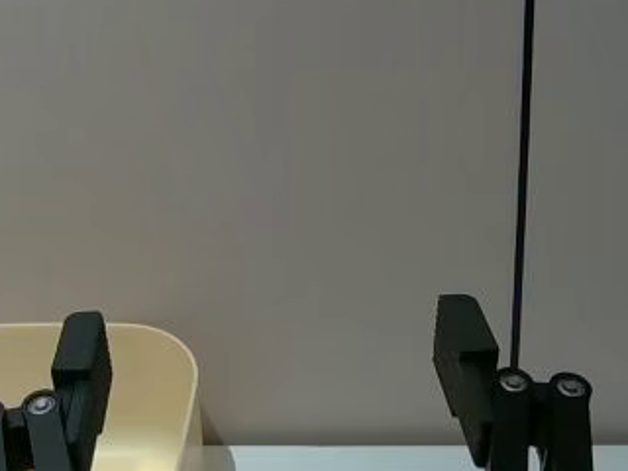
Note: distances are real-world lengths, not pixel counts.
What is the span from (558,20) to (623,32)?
0.088 feet

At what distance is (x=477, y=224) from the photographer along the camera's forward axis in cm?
36.8

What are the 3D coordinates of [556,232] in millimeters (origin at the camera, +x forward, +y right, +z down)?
(371, 112, -2)

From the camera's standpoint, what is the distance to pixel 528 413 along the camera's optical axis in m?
0.150

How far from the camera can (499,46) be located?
32.6cm

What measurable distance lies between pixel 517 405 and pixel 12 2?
0.883 feet

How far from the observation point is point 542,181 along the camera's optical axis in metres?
0.359

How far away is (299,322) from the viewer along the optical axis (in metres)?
0.405

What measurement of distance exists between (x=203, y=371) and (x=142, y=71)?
0.577 feet

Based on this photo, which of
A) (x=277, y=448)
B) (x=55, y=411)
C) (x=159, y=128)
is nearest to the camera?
(x=55, y=411)

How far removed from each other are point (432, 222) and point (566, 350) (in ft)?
0.335

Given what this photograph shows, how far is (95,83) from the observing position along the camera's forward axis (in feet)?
1.099

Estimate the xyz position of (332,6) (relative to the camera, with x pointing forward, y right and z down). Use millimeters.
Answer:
(315, 8, -95)

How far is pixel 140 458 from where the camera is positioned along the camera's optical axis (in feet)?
1.406

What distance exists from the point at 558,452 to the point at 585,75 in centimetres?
23.1

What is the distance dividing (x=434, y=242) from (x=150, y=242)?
139mm

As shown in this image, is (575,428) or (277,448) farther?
(277,448)

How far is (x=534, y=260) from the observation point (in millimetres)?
379

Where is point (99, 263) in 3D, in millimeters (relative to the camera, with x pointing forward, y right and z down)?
(391, -110, 14)

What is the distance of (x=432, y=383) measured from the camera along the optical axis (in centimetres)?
42.1

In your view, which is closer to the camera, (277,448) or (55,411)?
(55,411)

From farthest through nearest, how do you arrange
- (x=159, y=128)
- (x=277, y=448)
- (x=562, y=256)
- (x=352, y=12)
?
1. (x=277, y=448)
2. (x=562, y=256)
3. (x=159, y=128)
4. (x=352, y=12)
